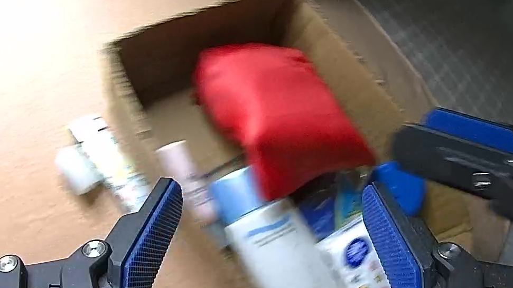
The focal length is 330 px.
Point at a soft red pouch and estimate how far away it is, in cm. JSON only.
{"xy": [266, 95], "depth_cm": 21.1}
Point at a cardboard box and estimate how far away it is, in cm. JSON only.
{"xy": [154, 109], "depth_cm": 22.9}
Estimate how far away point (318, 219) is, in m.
0.219
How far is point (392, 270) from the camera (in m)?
0.080
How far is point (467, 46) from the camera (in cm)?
53.9
